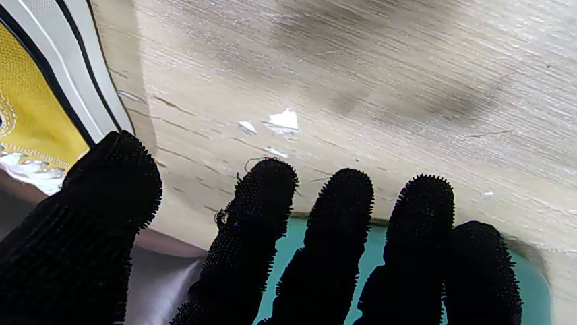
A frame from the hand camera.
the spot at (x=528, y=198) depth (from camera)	16.4 cm
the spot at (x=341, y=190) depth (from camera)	11.4 cm
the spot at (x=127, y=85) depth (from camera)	19.3 cm
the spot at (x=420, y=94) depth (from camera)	13.1 cm
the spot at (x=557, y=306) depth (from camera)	26.7 cm
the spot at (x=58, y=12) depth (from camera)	12.1 cm
